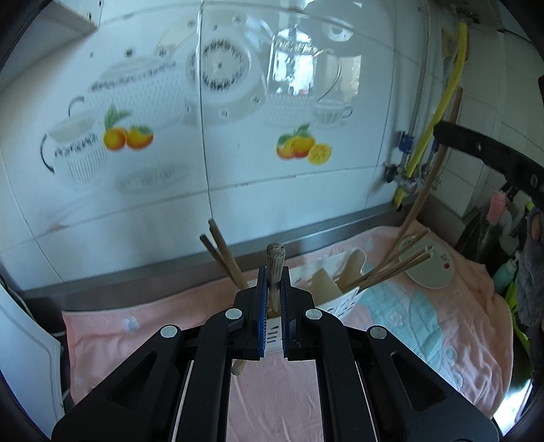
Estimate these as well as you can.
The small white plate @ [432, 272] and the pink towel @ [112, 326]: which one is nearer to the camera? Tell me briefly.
The closer one is the pink towel.
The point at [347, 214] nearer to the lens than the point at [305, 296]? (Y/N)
N
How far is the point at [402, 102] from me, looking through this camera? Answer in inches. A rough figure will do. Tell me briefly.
Roughly 12 in from the viewpoint.
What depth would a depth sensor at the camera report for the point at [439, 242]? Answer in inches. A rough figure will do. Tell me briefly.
I'd estimate 19 in.
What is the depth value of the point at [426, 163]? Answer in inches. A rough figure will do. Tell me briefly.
Close to 17 in.
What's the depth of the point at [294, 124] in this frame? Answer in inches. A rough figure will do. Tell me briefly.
The camera is 11 in from the point at [294, 124].
